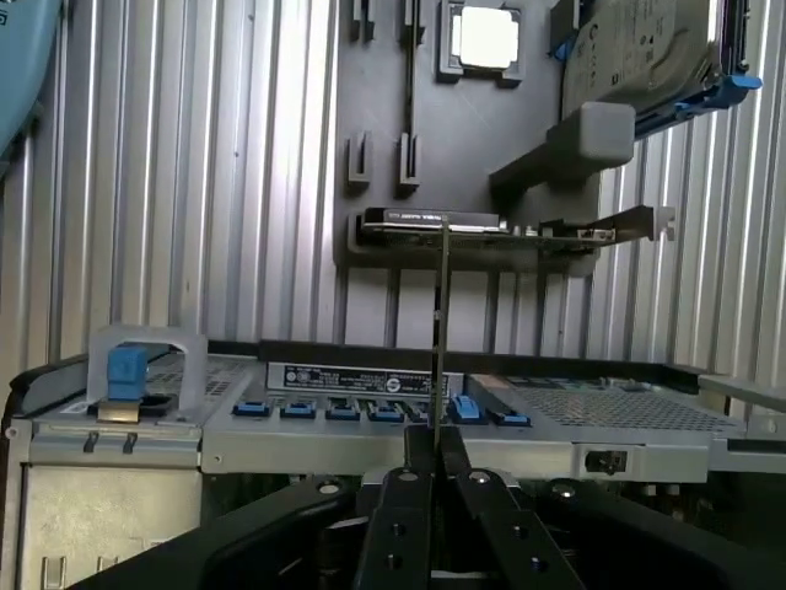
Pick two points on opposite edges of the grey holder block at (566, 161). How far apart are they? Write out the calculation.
Physical size ~ 3.2 cm
Edge pixels: (552, 127), (575, 181)
Apparent size = sqrt((575 - 552)**2 + (181 - 127)**2) = 59 px
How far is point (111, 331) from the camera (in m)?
0.213
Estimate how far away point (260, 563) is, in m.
0.088
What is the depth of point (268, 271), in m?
0.356
